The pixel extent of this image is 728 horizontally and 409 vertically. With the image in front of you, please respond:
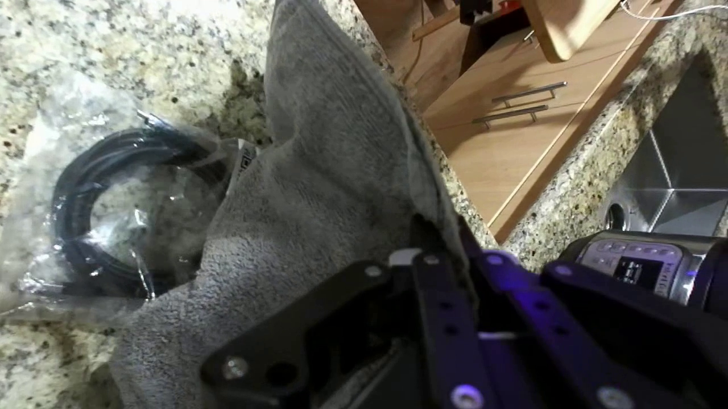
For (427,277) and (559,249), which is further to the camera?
(559,249)

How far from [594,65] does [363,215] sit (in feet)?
3.126

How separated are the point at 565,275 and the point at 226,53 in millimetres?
318

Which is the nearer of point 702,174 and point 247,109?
point 247,109

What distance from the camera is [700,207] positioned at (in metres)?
1.100

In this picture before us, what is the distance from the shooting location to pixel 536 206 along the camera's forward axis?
2.019 ft

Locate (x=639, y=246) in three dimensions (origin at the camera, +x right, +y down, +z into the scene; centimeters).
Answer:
(33.6, 5.0, 51.4)

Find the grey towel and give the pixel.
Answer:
(335,165)

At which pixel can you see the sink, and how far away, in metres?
(676,165), 1.103 metres

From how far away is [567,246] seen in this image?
2.073 feet

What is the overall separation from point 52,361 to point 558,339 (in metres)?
0.347

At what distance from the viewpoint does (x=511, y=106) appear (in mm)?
1035

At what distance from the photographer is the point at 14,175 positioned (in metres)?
0.262

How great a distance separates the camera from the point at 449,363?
0.077 metres

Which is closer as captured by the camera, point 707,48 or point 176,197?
point 176,197

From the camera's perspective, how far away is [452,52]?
63.57 inches

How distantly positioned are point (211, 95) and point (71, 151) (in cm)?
10.6

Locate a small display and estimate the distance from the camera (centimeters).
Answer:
(632, 263), 50.3 centimeters

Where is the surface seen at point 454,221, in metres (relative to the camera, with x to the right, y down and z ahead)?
(0.030, 0.005, 0.144)

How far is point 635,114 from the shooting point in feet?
2.385
